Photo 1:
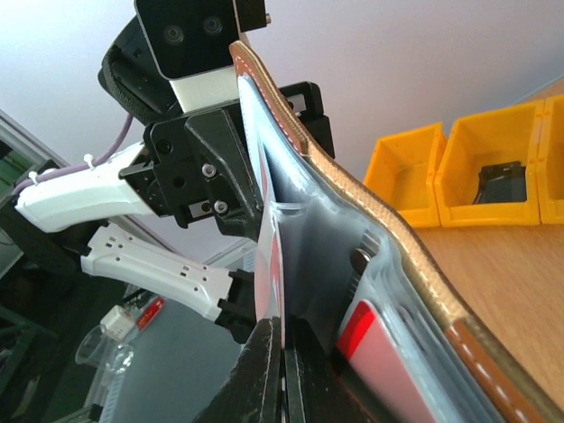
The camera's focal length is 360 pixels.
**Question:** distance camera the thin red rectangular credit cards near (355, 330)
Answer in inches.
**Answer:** 3.0 inches

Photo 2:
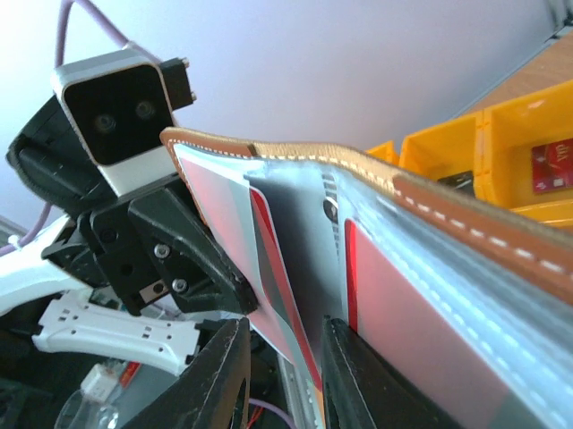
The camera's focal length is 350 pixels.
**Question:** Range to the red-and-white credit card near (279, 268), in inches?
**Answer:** 4.2 inches

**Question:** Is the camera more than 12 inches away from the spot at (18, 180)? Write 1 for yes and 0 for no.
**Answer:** 1

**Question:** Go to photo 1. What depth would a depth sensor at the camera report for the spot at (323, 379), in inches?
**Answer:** 2.4 inches

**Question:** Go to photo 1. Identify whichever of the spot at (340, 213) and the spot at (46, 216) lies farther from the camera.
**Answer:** the spot at (46, 216)

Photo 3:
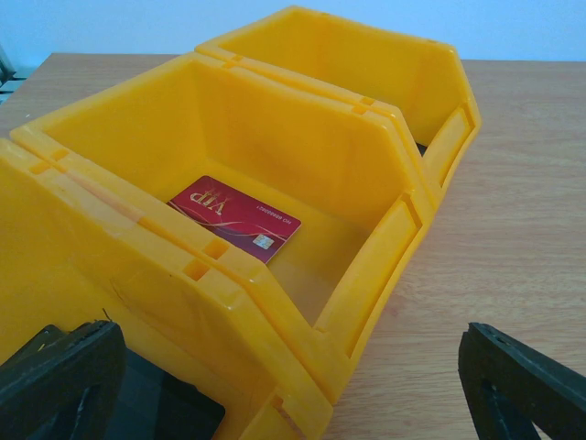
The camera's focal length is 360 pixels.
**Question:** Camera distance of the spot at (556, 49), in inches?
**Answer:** 16.7 inches

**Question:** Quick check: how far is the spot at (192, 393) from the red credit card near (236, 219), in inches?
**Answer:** 4.2 inches

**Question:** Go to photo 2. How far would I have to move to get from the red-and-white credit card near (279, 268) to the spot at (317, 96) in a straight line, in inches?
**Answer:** 22.8 inches

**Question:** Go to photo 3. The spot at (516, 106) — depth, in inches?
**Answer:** 13.9 inches

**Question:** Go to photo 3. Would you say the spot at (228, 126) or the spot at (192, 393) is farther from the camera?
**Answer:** the spot at (228, 126)

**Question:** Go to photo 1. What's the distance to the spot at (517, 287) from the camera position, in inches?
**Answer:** 16.7 inches

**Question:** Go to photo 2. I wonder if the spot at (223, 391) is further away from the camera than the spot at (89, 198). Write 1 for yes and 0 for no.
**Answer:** 0

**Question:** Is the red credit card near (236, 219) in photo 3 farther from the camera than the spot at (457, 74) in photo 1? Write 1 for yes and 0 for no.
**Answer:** 0

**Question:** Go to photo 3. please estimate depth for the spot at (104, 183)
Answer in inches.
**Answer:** 5.5 inches

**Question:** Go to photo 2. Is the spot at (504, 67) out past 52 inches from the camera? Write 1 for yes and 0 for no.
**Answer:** 0

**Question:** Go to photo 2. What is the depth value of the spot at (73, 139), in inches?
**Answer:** 8.8 inches

